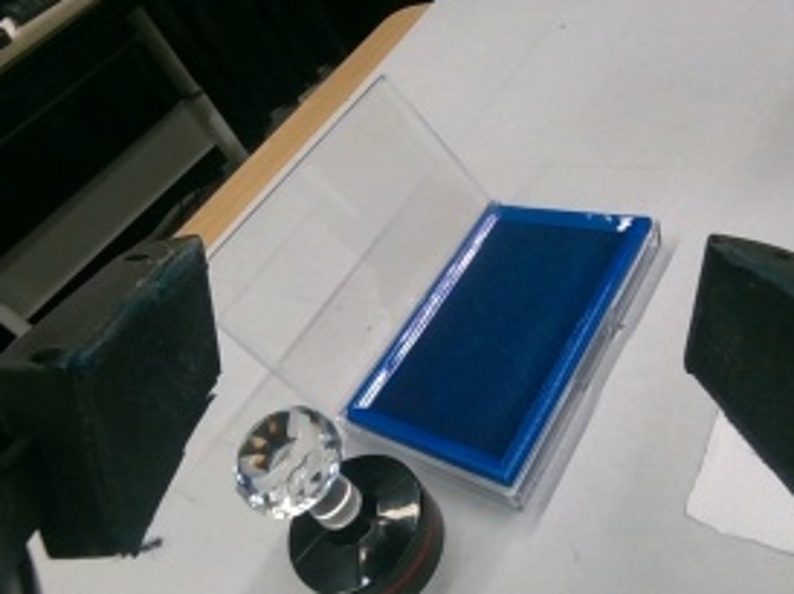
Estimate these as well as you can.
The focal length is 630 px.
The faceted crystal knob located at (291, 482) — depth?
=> Approximately 18.2cm
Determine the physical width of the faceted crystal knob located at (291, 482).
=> Approximately 3.1cm
